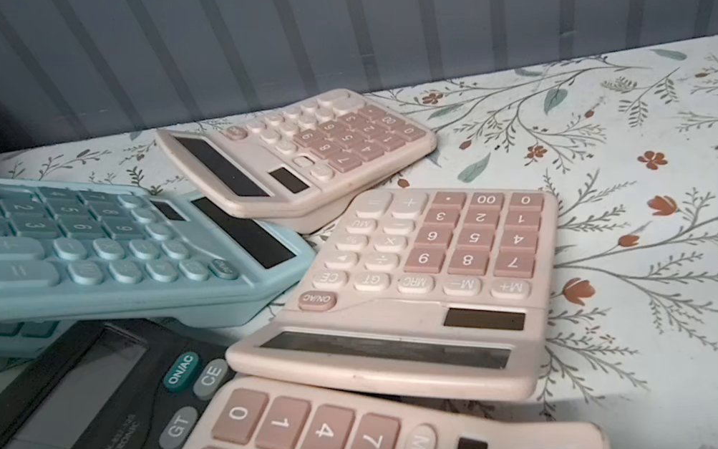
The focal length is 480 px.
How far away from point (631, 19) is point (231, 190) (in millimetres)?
319

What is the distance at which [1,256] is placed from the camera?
0.23 metres

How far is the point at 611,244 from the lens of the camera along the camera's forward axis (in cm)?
23.3

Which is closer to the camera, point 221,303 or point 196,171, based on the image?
point 221,303

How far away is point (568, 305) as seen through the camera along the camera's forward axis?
215 millimetres

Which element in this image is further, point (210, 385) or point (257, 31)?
point (257, 31)

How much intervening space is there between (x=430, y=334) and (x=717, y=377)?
12.1 centimetres

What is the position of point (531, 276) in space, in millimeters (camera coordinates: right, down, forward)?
(79, 22, 209)

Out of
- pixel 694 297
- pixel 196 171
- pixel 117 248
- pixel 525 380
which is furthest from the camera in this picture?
pixel 196 171

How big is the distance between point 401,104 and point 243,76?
141 mm

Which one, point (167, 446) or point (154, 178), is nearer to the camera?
point (167, 446)

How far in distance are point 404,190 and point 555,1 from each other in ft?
0.66

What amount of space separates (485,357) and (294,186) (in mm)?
170

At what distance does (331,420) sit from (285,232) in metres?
0.14

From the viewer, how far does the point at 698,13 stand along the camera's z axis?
1.151 ft

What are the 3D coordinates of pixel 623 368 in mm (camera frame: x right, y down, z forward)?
(112, 57, 182)

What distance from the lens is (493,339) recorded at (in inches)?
7.23

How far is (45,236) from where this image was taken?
24.7cm

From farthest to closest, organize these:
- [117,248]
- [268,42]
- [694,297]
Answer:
[268,42]
[117,248]
[694,297]

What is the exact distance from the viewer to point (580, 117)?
326 mm

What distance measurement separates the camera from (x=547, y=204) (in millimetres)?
252

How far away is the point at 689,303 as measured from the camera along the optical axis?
195 mm

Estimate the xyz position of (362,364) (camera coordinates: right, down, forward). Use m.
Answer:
(0.002, 0.049, 0.180)
